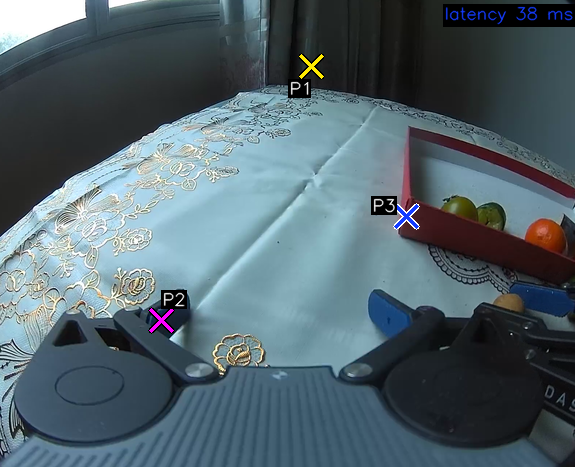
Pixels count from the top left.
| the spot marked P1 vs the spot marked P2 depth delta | 0.542 metres |
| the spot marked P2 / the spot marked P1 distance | 0.746 metres |
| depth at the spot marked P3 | 0.187 metres |
